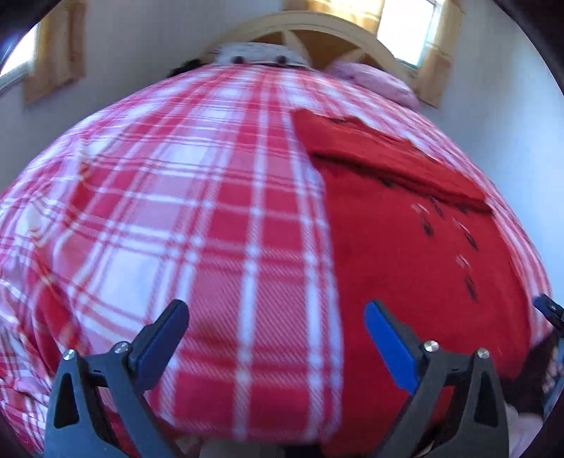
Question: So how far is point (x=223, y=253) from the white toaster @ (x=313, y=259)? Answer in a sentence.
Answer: I'd need a view that shows the white toaster, and this one doesn't.

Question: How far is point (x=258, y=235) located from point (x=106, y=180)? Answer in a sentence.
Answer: In the real scene, point (x=258, y=235) and point (x=106, y=180) are separated by 17.9 centimeters, point to point.

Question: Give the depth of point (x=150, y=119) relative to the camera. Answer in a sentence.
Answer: From the look of it, point (x=150, y=119) is 27.9 centimeters from the camera.

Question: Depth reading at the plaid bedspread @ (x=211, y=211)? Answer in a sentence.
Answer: From where the picture was taken, the plaid bedspread @ (x=211, y=211) is about 16.9 centimeters away.

